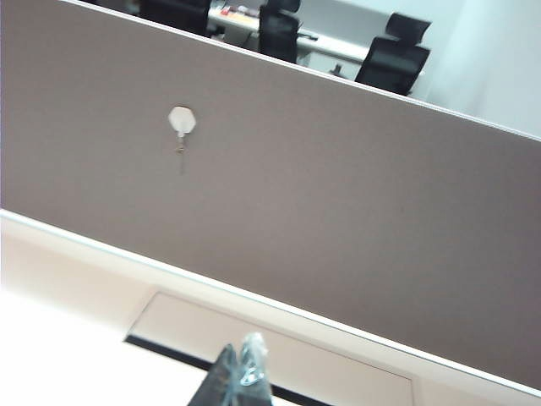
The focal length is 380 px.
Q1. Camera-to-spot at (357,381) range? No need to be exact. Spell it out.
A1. fifty centimetres

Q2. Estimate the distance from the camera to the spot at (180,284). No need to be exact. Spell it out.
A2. fifty-seven centimetres

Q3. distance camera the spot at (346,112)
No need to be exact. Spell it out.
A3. forty centimetres

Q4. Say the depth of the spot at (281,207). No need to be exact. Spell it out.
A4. forty-seven centimetres

